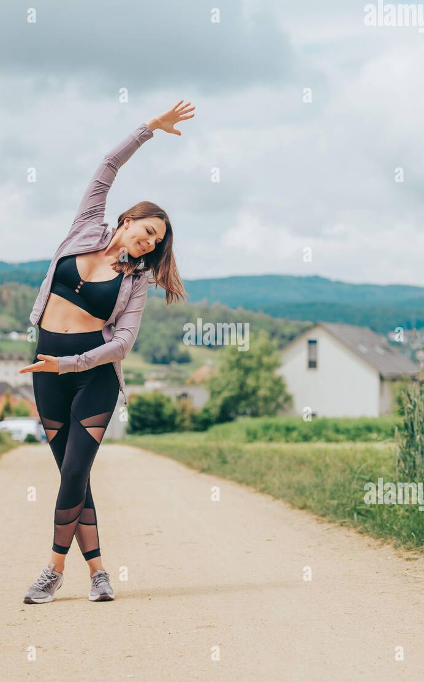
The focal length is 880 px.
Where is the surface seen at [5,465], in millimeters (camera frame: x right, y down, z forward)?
(-4782, 2892, 20442)

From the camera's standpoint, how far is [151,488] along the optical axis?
13.0 meters

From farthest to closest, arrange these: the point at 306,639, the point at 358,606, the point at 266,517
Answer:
the point at 266,517
the point at 358,606
the point at 306,639

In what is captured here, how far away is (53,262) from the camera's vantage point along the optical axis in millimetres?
5343

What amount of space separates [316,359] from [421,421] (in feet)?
173

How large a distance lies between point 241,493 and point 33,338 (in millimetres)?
4006

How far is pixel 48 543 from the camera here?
7.78m

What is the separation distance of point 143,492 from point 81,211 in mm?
7604

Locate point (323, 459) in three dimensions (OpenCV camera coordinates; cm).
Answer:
(177, 187, 1399)

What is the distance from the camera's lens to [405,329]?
1037 cm

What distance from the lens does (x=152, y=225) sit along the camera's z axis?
5.30 meters

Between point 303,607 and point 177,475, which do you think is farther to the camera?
point 177,475

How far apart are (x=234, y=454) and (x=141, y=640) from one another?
1235 centimetres

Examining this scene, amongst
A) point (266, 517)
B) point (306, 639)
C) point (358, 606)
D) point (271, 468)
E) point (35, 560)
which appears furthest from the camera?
point (271, 468)

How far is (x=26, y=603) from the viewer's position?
5.28 metres

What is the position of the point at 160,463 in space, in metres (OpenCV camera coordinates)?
(-1.18, 2.78, 20.05)

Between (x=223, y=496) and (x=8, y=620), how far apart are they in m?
6.84

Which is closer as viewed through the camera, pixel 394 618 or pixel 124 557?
pixel 394 618

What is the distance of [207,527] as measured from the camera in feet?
28.6

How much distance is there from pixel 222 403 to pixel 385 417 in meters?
21.2

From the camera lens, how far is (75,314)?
530cm

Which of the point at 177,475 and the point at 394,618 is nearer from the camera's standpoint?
the point at 394,618

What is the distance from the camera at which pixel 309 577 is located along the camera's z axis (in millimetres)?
6163
